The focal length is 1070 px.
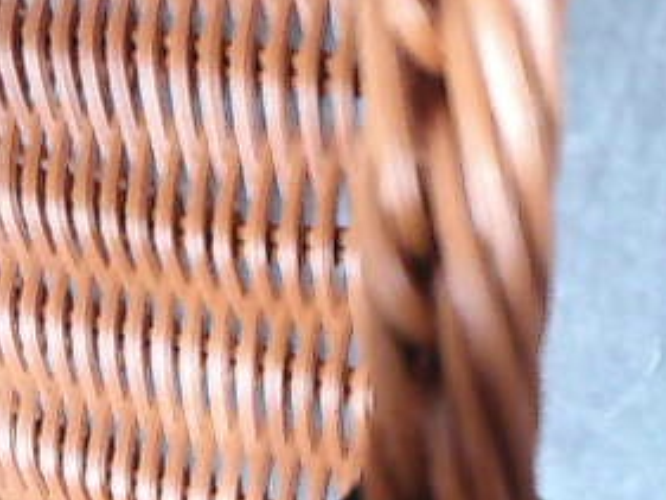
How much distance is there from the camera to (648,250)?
0.233 m

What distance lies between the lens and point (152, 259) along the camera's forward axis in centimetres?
18.2

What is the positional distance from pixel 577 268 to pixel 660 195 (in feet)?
0.083

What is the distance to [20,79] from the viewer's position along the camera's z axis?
0.628ft

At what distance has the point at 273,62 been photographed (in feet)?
0.540

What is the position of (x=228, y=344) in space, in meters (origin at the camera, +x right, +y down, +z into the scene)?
(-0.017, 0.015, 0.176)

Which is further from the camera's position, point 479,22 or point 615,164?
point 615,164

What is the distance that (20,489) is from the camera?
20.5 centimetres

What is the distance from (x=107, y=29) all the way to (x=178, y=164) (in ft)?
0.085

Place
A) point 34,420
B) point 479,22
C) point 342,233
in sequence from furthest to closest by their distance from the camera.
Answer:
1. point 34,420
2. point 342,233
3. point 479,22

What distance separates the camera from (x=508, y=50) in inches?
2.94

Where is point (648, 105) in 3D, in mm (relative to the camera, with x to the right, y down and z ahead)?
(68, -32, 227)

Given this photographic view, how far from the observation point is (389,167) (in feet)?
0.262

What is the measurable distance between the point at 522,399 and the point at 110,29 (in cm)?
12.2

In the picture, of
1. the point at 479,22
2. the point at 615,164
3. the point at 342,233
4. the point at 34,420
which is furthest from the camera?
the point at 615,164

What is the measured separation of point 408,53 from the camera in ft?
0.258

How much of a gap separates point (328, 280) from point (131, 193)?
0.040 metres

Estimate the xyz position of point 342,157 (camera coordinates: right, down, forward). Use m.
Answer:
(0.001, -0.014, 0.161)

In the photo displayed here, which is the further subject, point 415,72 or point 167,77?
point 167,77

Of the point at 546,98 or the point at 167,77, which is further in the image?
the point at 167,77

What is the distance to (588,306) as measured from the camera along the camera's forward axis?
0.788 ft

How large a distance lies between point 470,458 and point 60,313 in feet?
0.420
